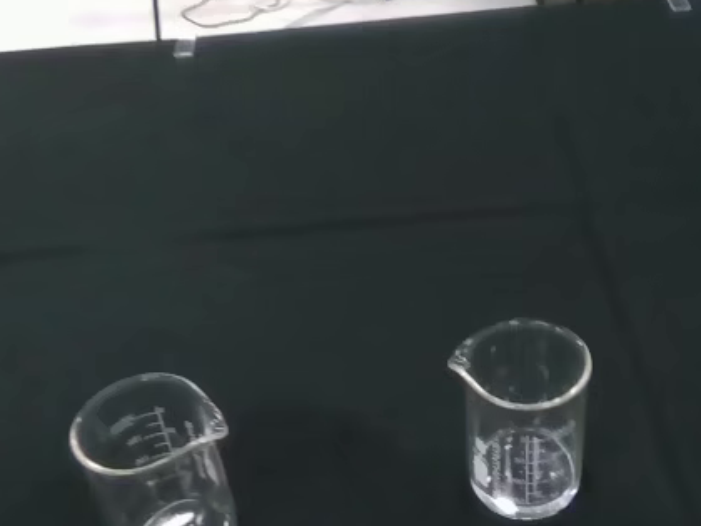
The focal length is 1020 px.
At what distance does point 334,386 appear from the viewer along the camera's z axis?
66.0cm

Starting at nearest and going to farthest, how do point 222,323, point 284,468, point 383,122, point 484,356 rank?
point 484,356 < point 284,468 < point 222,323 < point 383,122

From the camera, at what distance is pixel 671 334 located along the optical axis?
26.14 inches

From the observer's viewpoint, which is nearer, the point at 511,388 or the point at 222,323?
the point at 511,388

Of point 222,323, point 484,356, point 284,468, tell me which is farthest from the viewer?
point 222,323

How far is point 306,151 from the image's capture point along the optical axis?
0.876 metres

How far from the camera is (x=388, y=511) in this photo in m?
0.580

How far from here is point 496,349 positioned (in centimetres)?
55.2

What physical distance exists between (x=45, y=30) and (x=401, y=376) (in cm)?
209.8

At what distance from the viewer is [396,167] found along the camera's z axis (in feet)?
2.776

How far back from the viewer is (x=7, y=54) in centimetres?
106.0

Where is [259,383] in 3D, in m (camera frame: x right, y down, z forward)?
(-0.059, 0.079, 0.670)

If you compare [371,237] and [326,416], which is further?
[371,237]

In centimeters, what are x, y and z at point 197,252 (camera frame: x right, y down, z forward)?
(-11.5, -0.8, 78.3)

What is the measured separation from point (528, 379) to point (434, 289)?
0.174 m

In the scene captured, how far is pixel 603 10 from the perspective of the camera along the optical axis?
1.028m

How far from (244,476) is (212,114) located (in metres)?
0.422

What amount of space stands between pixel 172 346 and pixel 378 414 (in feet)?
0.519

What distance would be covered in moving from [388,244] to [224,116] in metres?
0.249

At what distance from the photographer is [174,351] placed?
702 mm

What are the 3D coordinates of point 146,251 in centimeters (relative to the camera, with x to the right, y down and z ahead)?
(-15.5, -0.9, 78.9)

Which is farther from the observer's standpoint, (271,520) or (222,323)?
(222,323)

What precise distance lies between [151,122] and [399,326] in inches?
14.21
